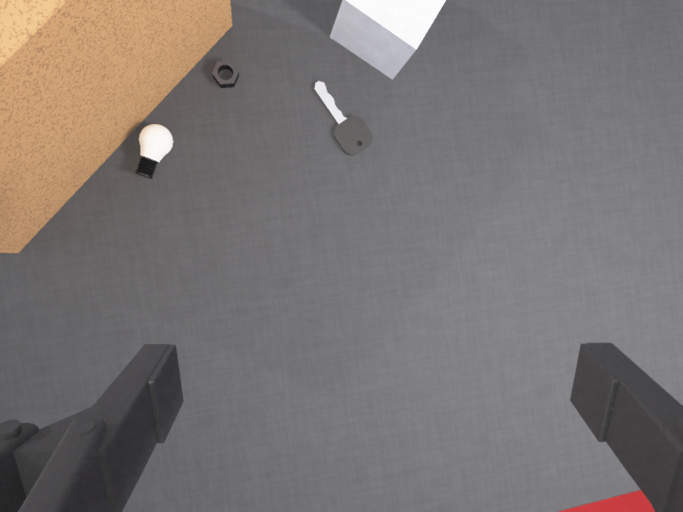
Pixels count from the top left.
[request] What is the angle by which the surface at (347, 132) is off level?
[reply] roughly 0 degrees
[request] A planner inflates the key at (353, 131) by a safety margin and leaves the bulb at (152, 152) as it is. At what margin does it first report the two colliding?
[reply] roughly 10.6 centimeters
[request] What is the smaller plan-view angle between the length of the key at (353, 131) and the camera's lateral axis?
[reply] roughly 54 degrees
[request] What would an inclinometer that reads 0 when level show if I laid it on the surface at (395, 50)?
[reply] roughly 90 degrees
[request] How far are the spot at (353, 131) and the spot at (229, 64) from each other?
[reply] roughly 9.9 centimeters
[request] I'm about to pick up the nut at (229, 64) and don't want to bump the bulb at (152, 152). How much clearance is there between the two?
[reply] roughly 4.8 centimeters
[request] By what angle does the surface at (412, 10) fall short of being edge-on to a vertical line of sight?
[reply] roughly 90 degrees
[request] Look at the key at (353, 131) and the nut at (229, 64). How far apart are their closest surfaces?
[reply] roughly 5.4 centimeters
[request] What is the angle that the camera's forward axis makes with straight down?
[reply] roughly 10 degrees
